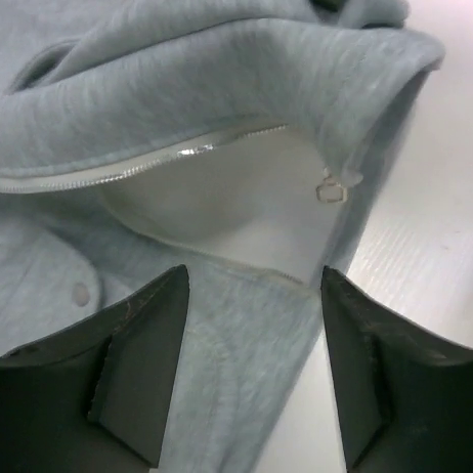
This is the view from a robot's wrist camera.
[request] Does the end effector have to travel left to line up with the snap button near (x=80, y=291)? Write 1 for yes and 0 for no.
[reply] 1
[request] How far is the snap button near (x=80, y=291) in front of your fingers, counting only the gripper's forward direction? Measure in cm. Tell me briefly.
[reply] Close to 6.2 cm.
